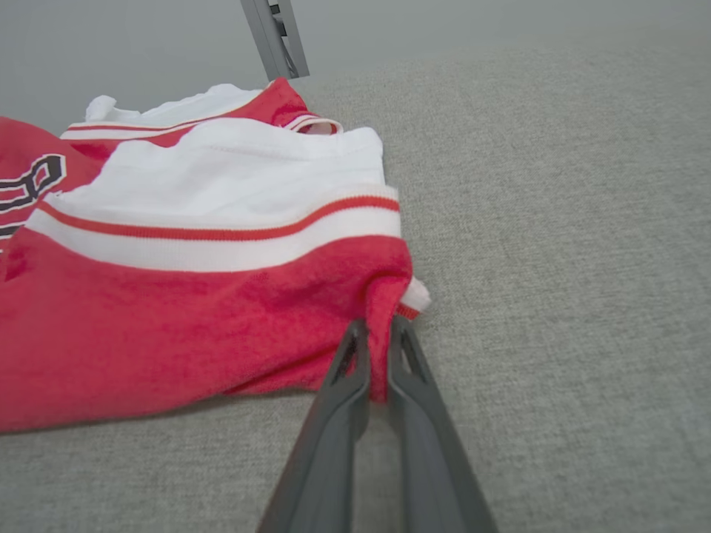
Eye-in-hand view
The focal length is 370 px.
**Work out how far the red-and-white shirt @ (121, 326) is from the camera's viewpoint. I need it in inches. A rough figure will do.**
5

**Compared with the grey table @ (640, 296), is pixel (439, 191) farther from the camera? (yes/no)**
Yes

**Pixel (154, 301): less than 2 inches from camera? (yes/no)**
No

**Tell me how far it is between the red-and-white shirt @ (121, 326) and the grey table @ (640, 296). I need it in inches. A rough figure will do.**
6

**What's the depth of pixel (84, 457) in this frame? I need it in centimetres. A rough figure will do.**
11

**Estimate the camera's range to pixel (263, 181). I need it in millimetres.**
153

